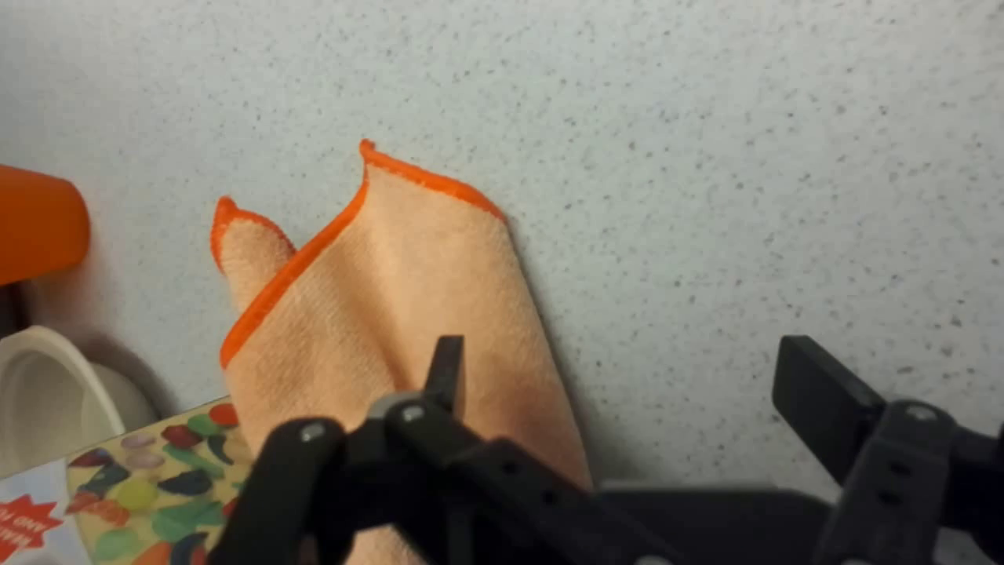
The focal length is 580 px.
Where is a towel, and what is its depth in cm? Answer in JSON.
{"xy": [405, 275], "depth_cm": 20.3}
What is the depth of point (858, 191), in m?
0.156
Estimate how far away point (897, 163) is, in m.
0.151
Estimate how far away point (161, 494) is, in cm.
20.8
